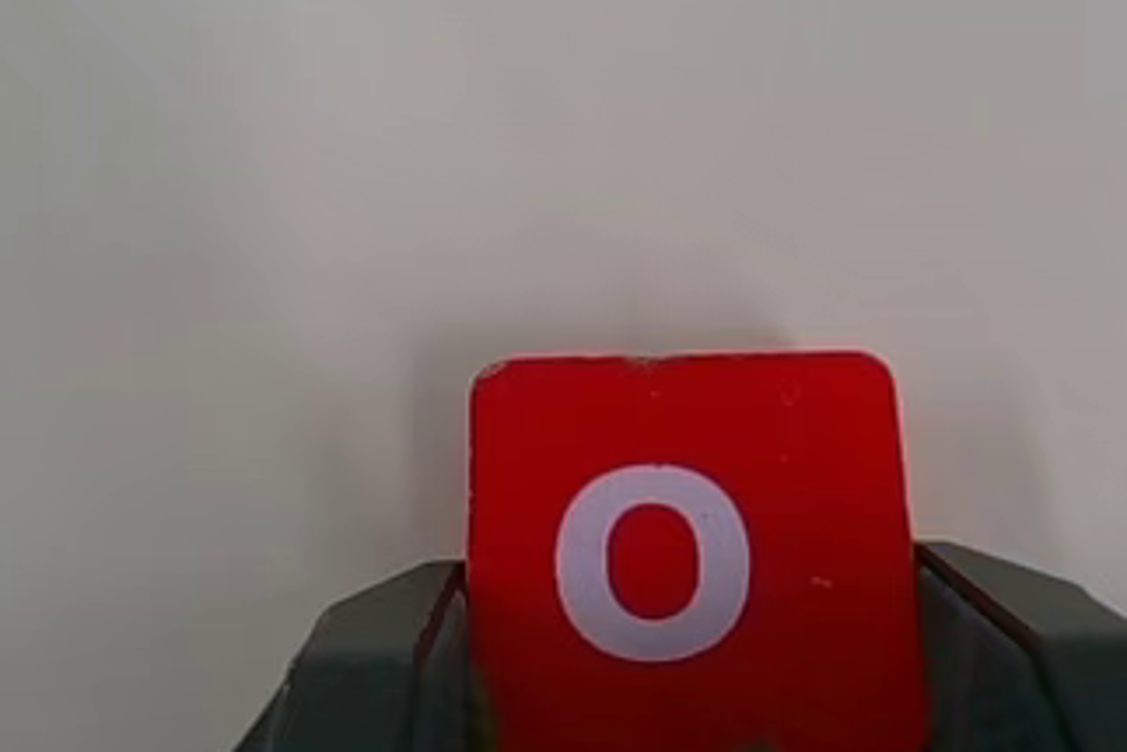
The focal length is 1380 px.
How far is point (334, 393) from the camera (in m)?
0.114
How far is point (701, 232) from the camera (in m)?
0.119
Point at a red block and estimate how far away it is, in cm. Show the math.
Position in the image: (687, 540)
Edges: (469, 581), (910, 567)
Size in pixels = √((910 - 469)² + (581 - 567)²) = 441 px
True size ≈ 3.0 cm
Depth = focal length · true size / size in pixels = 1380 · 3.0 / 441 = 9.4 cm
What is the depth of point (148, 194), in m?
0.117
